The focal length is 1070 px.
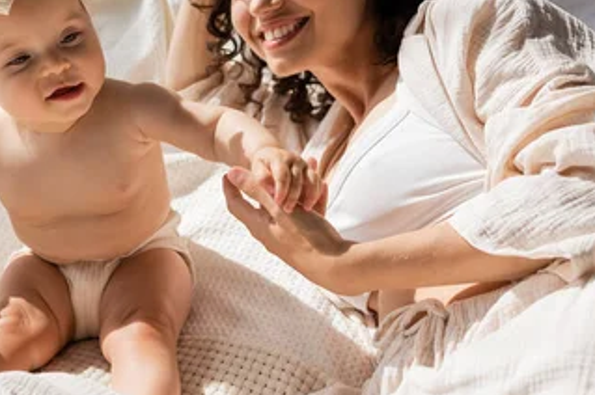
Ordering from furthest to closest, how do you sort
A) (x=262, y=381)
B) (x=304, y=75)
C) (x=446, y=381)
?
1. (x=304, y=75)
2. (x=262, y=381)
3. (x=446, y=381)

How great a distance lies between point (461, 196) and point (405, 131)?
10cm

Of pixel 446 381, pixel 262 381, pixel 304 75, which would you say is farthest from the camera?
pixel 304 75

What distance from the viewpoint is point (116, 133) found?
129 centimetres

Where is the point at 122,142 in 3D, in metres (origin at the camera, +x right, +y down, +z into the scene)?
(-0.21, -0.07, 1.29)

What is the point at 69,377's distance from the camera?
1.00 metres

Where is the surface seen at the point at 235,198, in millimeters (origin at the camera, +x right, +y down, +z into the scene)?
(-68, 1, 1179)

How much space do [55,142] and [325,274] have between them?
385mm

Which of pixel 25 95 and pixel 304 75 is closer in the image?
pixel 25 95

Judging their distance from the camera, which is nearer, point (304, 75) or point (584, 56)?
point (584, 56)

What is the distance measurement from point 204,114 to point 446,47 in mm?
296

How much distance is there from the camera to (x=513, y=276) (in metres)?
1.12

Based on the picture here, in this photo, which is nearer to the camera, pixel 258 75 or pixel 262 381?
pixel 262 381

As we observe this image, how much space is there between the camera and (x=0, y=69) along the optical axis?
1.19 metres

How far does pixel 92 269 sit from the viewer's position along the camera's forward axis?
1.33 m

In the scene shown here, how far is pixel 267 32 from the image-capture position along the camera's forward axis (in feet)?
4.33

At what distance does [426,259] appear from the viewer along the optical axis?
1.09 meters

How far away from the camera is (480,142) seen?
47.9 inches

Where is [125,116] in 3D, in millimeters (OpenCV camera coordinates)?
(-209, -99, 1294)

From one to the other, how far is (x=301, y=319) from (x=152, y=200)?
239 mm

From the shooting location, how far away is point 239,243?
1479mm

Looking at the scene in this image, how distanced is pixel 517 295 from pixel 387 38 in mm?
458

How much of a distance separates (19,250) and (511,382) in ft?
2.40
